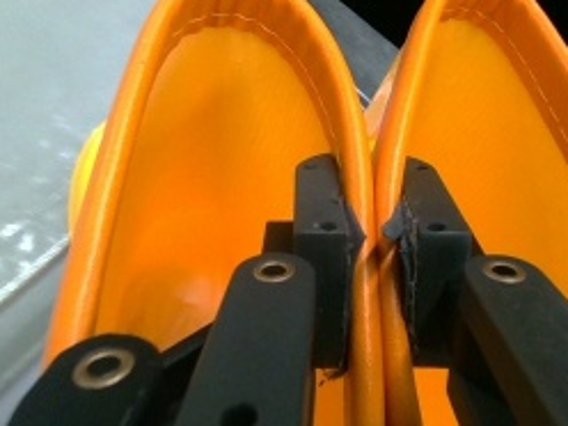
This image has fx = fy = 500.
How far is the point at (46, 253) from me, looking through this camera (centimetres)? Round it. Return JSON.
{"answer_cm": 45}
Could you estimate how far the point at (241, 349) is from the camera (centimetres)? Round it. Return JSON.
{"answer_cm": 6}
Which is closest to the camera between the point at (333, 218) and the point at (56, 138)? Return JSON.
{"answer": "point at (333, 218)"}
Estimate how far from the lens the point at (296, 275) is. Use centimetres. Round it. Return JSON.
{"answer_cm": 8}
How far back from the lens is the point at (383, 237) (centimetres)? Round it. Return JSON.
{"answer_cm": 9}
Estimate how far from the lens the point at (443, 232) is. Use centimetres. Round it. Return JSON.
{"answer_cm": 8}
